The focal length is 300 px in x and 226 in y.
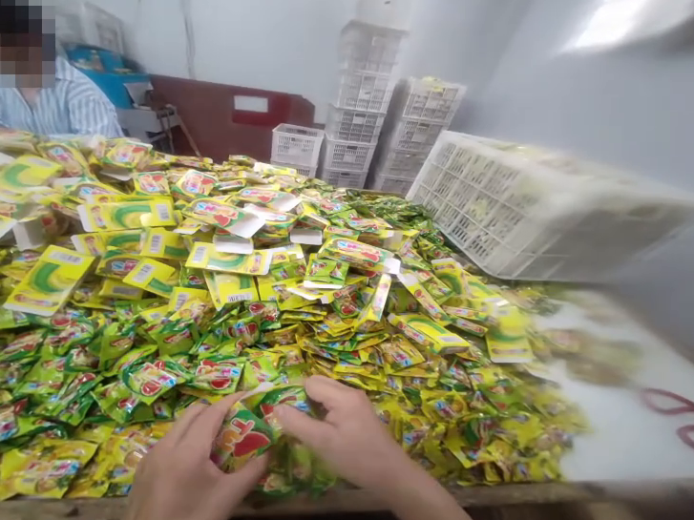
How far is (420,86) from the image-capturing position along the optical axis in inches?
90.88

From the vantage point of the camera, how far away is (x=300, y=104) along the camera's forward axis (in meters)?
3.09

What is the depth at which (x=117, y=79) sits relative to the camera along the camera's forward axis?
2298mm

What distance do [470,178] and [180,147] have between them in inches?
136.30

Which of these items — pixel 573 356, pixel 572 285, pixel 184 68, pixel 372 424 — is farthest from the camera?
pixel 184 68

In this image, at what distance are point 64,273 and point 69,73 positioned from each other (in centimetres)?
111.0

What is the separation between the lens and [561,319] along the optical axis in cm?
73.5

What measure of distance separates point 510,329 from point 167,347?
0.53m

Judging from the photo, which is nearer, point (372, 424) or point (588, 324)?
point (372, 424)

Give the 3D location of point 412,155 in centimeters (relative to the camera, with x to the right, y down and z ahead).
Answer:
(55.9, -125.1, 279.8)

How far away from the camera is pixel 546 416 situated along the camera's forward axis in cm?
48.1

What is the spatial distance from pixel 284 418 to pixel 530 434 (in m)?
0.36

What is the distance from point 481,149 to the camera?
2.735ft

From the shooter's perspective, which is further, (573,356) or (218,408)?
(573,356)

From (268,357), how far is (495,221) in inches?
26.20

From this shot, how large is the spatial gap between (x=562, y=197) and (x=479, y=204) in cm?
20.0

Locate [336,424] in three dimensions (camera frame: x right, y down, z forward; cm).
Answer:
(-1.0, 18.2, 24.4)

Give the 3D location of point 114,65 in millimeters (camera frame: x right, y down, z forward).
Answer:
(-1839, -2048, 2277)

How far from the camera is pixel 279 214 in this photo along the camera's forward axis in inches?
20.11

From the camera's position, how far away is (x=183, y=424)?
0.749 ft

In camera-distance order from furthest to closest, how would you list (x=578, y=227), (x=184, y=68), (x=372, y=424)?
(x=184, y=68), (x=578, y=227), (x=372, y=424)

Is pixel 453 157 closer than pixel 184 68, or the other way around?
pixel 453 157

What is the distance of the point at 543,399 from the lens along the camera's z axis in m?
0.49
